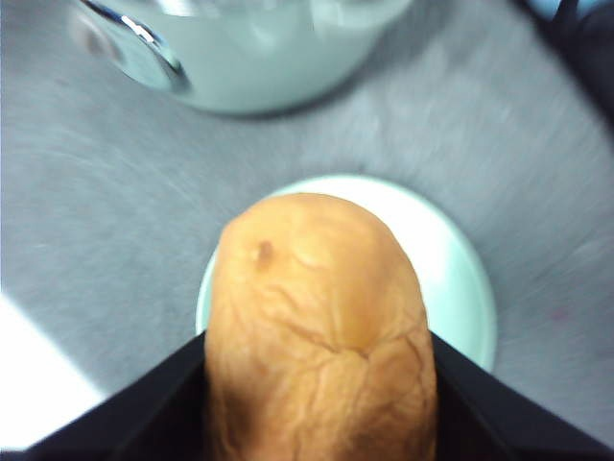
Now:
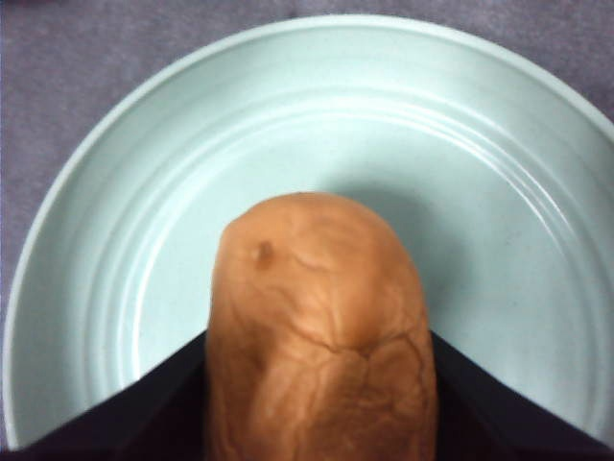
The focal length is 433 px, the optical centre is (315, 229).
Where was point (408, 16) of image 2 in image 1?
[411, 187]
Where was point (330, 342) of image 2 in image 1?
moved
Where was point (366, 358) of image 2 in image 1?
moved
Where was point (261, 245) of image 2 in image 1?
moved
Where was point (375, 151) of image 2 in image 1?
hidden
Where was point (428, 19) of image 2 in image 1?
[419, 191]
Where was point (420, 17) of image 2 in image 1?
[416, 189]
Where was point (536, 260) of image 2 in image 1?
[434, 303]
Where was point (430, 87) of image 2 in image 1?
[411, 222]
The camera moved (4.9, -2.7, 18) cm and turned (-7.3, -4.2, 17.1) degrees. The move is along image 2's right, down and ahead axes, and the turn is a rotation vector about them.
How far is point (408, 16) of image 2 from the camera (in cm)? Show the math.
In image 1: (411, 187)
Lens distortion: small
Corrected for the turn = (411, 187) rotated by (7.3, 4.2, -17.1) degrees = (421, 97)
Shift in y = 97 − 16 = 81 px
Pixels from centre = 97 − 229 = -132 px
Depth = (focal length × move down − pixels from centre × move ahead) ÷ shift = (433 × (-2.7) − (-132) × 18) ÷ 81 = (-1169.1 − (-2376)) ÷ 81 = 1206.9 ÷ 81 = 14.9 cm
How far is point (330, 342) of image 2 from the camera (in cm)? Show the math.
In image 1: it moved, so can't triangulate
Depth by eye ≈ 8.0 cm
